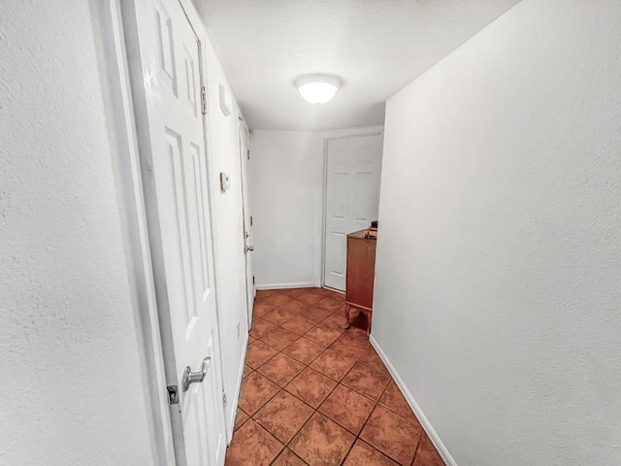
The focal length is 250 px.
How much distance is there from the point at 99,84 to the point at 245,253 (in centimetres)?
187

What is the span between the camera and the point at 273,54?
122 cm

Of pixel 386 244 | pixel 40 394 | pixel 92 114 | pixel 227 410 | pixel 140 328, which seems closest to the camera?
pixel 40 394

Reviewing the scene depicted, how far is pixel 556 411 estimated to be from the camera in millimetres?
798

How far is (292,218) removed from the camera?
3.24 meters

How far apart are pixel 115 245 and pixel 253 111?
6.71 ft

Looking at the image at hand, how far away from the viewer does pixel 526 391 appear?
2.93 feet

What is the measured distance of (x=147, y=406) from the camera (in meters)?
0.58

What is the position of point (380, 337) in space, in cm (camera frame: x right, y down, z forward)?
(59, 88, 210)

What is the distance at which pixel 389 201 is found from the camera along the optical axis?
1899mm

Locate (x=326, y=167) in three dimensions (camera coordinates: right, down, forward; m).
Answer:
(0.20, -0.82, 3.12)

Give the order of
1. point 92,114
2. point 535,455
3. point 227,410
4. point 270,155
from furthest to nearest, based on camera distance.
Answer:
point 270,155 > point 227,410 > point 535,455 > point 92,114

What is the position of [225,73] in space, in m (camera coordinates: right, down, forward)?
(-0.49, -0.92, 1.43)

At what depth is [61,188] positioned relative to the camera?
36 cm

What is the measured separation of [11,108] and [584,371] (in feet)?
4.41

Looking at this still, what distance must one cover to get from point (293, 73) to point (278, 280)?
2531mm

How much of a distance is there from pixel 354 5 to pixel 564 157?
862 millimetres

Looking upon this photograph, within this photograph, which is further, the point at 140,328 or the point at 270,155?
the point at 270,155

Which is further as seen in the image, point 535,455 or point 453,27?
point 453,27

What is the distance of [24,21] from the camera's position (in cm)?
31

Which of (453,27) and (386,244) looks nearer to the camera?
(453,27)

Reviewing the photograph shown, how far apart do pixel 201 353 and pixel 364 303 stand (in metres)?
1.73

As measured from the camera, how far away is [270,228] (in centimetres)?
322
